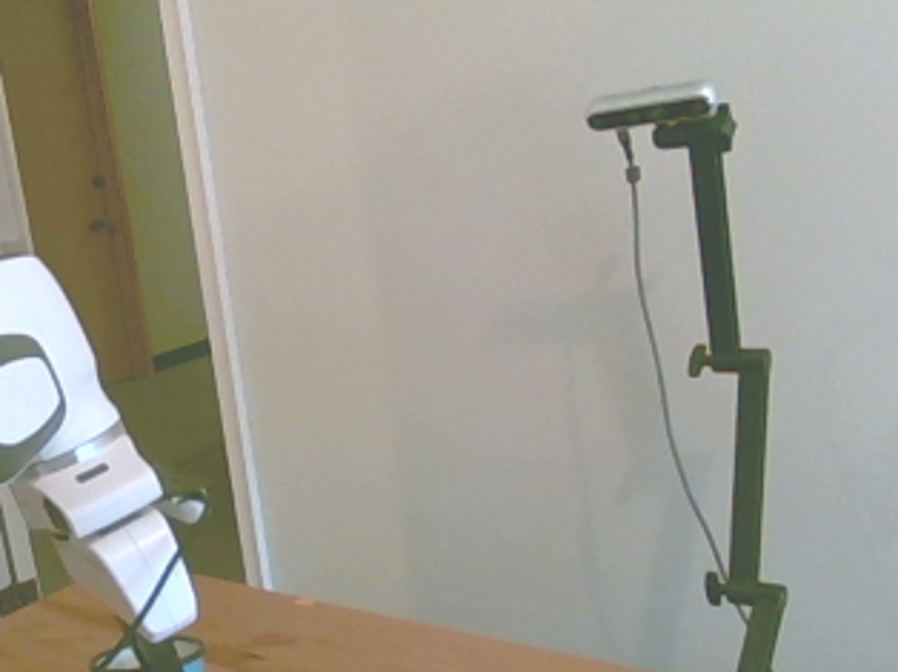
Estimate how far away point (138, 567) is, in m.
0.70
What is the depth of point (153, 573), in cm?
70.5
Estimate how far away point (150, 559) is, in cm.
70.5
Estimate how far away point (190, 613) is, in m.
0.72
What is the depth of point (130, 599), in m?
0.70
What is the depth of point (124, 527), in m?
0.71
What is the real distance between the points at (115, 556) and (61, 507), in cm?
4.7
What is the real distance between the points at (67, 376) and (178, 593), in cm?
15.6
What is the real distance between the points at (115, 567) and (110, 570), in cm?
0.4
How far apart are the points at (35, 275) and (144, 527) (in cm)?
17.4
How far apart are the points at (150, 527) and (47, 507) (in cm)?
7.1
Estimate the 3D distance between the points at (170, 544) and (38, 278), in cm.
18.9
